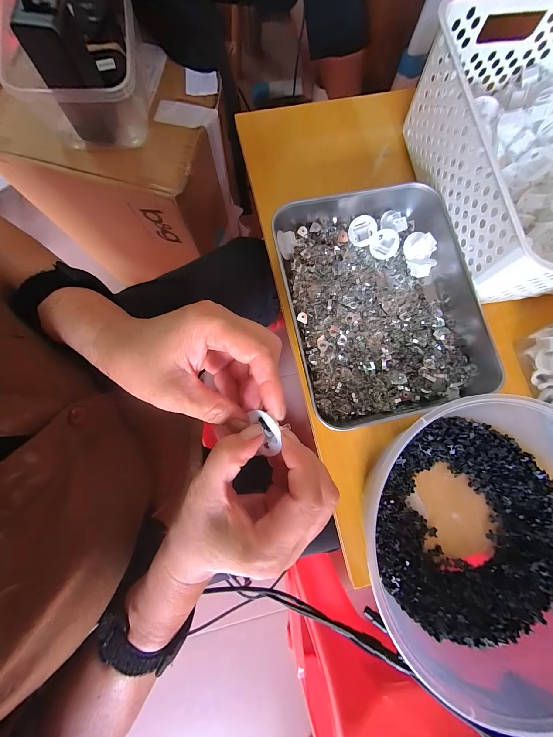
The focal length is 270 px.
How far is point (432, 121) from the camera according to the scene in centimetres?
30.8

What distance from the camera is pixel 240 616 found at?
718 mm

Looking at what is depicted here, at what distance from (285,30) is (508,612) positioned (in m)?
1.78

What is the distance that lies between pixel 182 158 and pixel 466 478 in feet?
1.94

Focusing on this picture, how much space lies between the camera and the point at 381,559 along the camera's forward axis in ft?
0.86

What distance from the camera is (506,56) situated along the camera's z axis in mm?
324

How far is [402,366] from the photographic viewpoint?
31.1cm

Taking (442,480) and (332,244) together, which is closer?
(442,480)

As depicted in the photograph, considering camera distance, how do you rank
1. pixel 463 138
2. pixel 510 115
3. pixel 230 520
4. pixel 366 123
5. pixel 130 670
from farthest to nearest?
pixel 366 123 → pixel 510 115 → pixel 463 138 → pixel 130 670 → pixel 230 520

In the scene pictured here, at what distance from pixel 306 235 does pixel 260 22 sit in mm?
1370

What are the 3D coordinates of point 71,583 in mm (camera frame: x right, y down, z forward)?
(-114, 120, 153)

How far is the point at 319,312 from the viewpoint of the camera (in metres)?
0.32

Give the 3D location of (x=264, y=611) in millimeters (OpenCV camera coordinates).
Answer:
(-30, 641, 720)

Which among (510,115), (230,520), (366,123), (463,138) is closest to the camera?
(230,520)

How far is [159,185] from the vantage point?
42.1cm

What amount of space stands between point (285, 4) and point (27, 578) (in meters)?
1.02

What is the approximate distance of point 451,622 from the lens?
0.826 ft

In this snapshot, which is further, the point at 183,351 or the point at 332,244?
the point at 332,244

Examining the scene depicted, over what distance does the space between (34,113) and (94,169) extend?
0.13 metres

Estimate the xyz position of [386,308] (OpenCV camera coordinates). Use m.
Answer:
(0.133, -0.073, 0.330)

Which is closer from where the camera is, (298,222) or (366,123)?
(298,222)

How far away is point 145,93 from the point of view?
0.46 meters

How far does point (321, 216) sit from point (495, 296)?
0.21 m
